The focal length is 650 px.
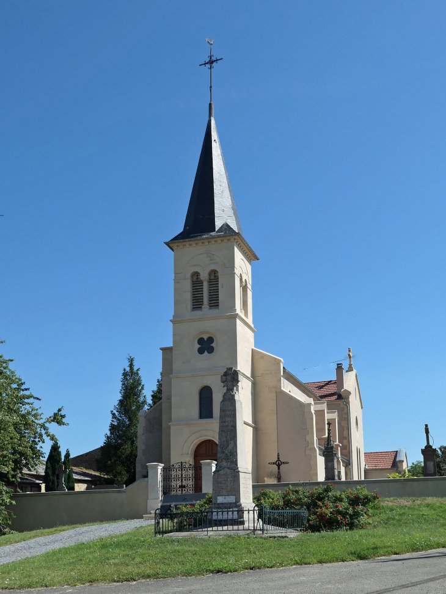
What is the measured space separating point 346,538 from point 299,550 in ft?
5.16

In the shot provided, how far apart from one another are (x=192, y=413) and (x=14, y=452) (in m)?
8.56

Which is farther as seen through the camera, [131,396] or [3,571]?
[131,396]

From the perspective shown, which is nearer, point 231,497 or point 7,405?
point 231,497

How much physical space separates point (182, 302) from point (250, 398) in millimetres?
5979

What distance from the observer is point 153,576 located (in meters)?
11.6

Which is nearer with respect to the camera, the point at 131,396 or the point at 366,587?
the point at 366,587

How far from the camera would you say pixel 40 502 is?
84.8 ft

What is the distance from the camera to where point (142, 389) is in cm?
4800

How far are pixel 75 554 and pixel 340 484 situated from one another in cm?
1149

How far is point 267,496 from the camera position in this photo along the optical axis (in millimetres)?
19688

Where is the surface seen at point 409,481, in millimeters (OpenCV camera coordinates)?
(6455, 6381, 22578)

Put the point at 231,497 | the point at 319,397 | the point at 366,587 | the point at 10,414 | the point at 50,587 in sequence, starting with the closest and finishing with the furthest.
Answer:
the point at 366,587 < the point at 50,587 < the point at 231,497 < the point at 10,414 < the point at 319,397

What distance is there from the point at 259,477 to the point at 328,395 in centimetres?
1482

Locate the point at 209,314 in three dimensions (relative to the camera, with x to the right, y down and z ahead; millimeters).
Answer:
(-692, 892, 32875)

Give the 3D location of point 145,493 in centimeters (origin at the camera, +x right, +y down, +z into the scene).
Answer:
(-292, 744, 2470)

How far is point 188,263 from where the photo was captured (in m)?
34.0

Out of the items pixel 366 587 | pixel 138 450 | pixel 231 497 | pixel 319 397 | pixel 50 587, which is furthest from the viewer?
pixel 319 397

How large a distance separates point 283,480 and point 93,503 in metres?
10.3

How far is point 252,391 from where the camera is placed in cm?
3338

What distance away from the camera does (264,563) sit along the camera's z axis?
1182 centimetres

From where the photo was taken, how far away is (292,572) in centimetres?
1119

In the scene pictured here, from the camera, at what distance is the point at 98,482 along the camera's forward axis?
42.9 m
